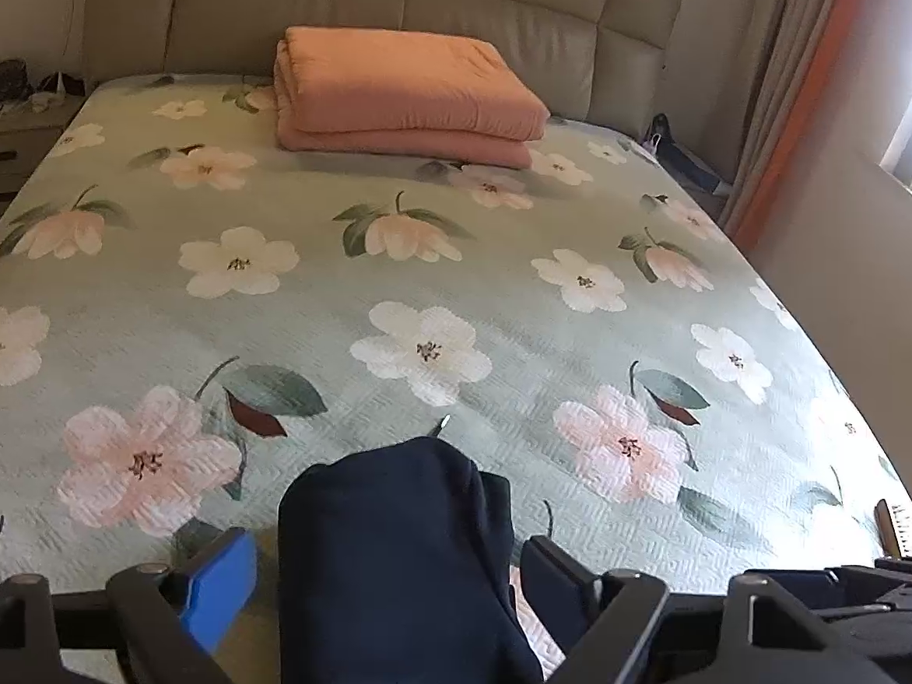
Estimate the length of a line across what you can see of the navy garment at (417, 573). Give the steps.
Actual size ≈ 20.2 cm
Endpoints: (280, 575), (508, 572)
Size in the image = √((508 − 280)² + (575 − 572)²) = 228 px
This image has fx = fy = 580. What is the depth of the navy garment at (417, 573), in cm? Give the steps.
Distance = focal length × actual size / size in the image = 580 × 20.2 / 228 = 51.4 cm
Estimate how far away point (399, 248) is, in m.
0.979
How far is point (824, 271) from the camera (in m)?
1.539
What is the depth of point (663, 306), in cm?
103.3
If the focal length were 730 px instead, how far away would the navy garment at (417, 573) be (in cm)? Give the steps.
Distance = focal length × actual size / size in the image = 730 × 20.2 / 228 = 64.7 cm
